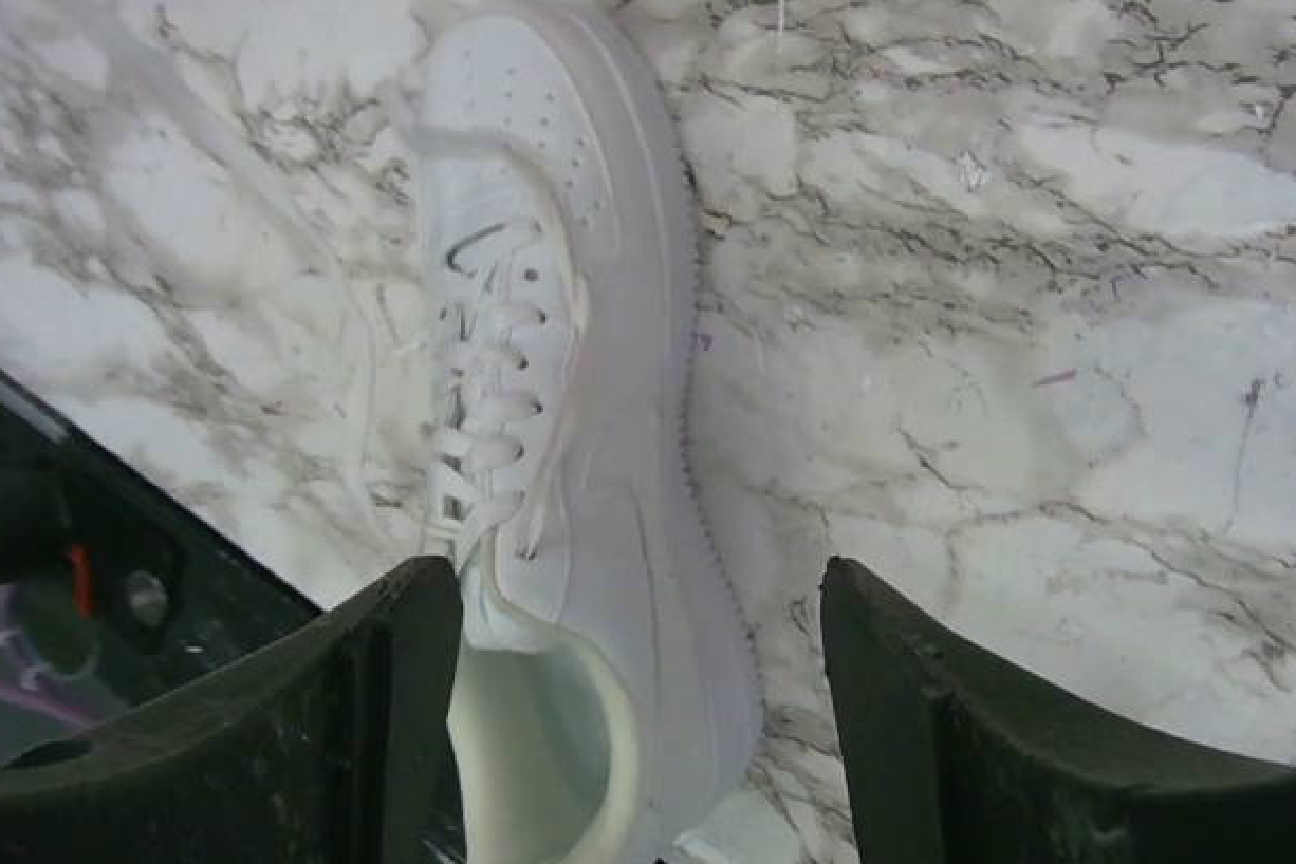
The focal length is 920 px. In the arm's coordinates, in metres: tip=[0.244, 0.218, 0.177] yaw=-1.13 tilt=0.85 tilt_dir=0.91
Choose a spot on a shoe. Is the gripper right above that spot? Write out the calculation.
Shoe: at (605, 721)
Where the gripper would land: (889, 451)
Gap right in the picture ≈ -0.060 m
Gap up in the picture ≈ -0.071 m
Picture right, in the arm's axes = (cos(yaw), sin(yaw)) = (cos(-1.13), sin(-1.13)) = (0.427, -0.904)
Picture up, in the arm's axes = (-sin(yaw), cos(yaw)) = (0.904, 0.427)
Move = gap right * picture right + gap up * picture up = -0.060 * (0.427, -0.904) + (-0.071) * (0.904, 0.427) = (-0.090, 0.024) m
Target = tip + move = (0.244, 0.218) + (-0.090, 0.024) = (0.154, 0.242) m
Length of the move = sqrt((-0.090)^2 + 0.024^2) = 0.093 m
Lined up (within 0.02 m)? 0.093 >= 0.02, so no
